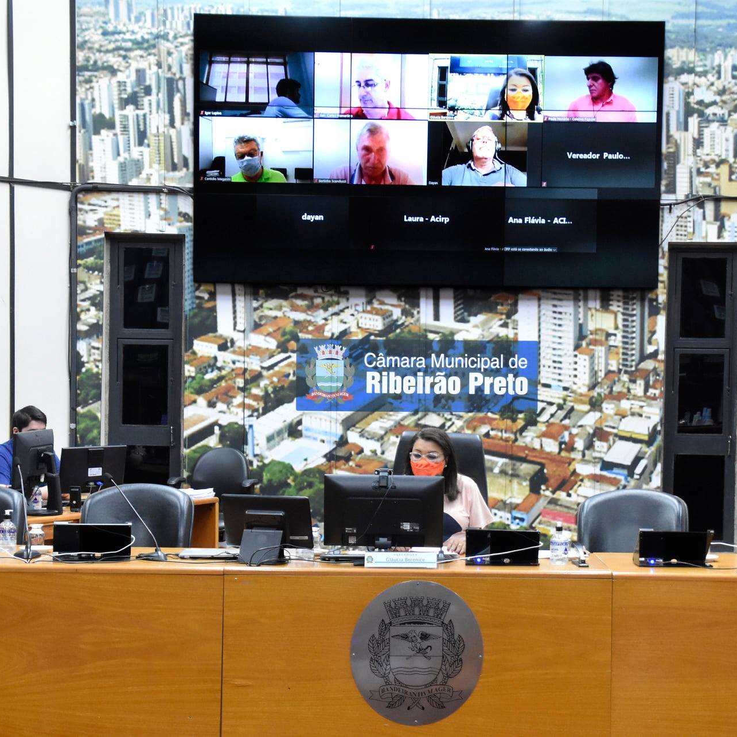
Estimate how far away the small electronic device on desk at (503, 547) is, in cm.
338.5
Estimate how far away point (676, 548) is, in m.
3.391
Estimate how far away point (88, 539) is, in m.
3.441
